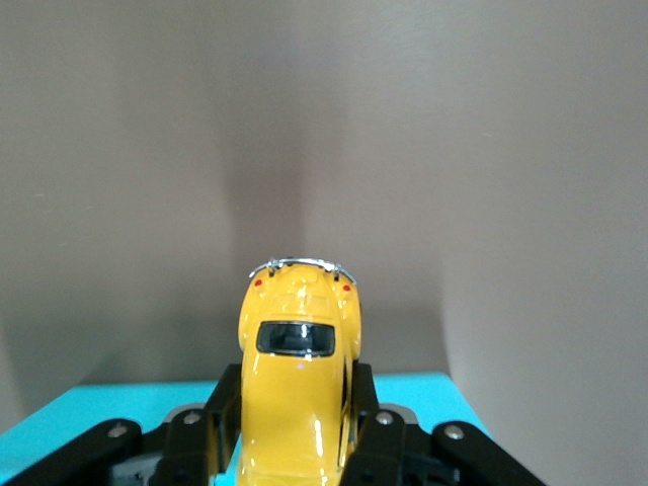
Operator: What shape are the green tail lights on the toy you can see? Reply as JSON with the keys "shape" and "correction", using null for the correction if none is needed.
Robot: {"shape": "round", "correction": "The tail lights are red, not green."}
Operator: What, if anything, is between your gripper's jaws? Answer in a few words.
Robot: A yellow toy car.
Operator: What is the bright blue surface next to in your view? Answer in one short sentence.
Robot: The bright blue surface is next to a plain greyish wall-like surface.
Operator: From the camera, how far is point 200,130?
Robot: 269mm
